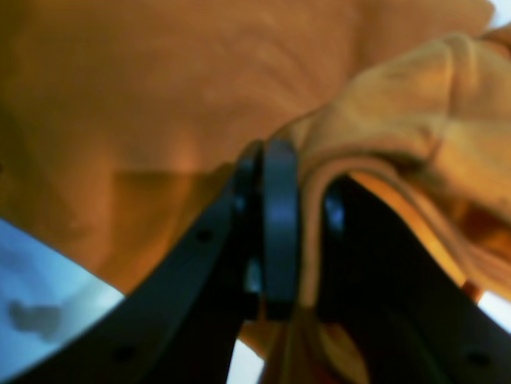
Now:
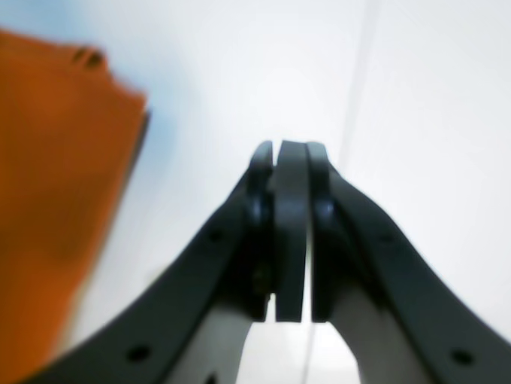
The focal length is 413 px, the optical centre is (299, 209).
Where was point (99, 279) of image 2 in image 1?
hidden
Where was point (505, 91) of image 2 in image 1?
out of view
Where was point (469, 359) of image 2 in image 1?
on the gripper
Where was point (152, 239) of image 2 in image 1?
hidden
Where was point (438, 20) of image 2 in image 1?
out of view
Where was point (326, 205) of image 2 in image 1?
on the gripper
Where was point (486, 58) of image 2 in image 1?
out of view
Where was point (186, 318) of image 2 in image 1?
on the gripper
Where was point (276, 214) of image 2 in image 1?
on the gripper
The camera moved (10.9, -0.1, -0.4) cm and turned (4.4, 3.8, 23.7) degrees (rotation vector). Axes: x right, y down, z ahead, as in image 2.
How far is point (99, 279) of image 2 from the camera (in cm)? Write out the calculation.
Match in image 1: hidden, so can't triangulate
Depth ≈ 21.1 cm
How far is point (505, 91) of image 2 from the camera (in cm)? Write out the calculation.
Match in image 1: out of view, so can't triangulate
Depth ≈ 24.2 cm
